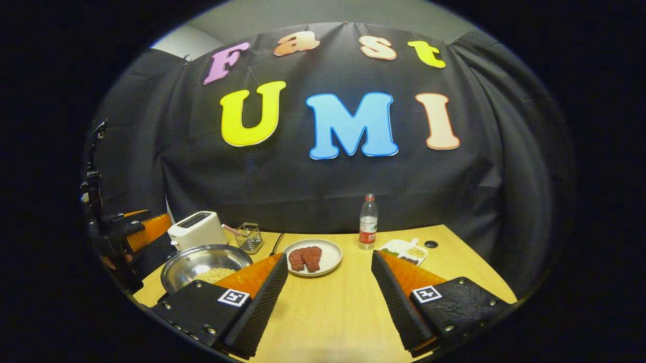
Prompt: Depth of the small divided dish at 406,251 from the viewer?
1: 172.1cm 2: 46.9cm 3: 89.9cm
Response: 2: 46.9cm

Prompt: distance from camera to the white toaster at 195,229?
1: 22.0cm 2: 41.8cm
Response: 2: 41.8cm

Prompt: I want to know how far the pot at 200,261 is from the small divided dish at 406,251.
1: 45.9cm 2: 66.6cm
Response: 2: 66.6cm

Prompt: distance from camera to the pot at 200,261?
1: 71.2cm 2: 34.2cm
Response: 2: 34.2cm

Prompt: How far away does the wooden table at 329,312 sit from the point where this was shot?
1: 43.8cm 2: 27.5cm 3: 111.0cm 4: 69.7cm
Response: 2: 27.5cm

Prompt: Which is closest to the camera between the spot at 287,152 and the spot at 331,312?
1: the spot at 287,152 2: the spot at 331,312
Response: 2: the spot at 331,312

